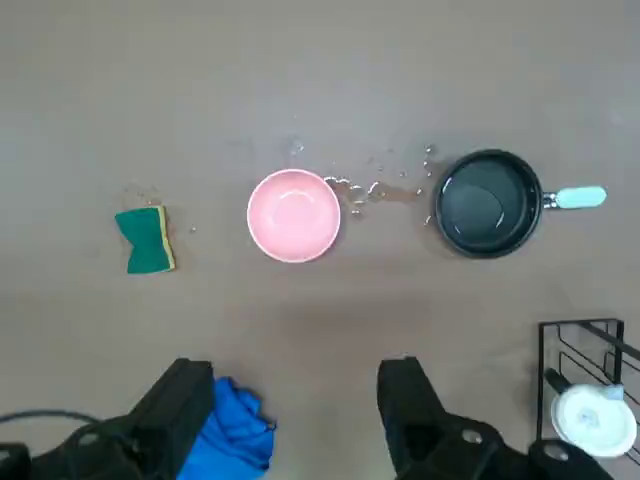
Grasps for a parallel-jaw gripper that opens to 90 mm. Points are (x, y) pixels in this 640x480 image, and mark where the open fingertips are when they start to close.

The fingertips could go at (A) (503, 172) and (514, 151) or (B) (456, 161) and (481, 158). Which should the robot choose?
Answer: A

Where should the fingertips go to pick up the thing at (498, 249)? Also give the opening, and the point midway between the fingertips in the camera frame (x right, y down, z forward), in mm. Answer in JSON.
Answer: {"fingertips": [[513, 185], [533, 166]], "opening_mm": 41, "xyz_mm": [307, -104, 589]}

